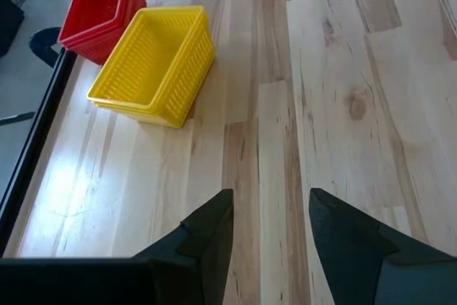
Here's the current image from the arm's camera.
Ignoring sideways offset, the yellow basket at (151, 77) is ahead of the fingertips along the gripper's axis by 33 cm.
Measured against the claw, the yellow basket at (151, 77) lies left.
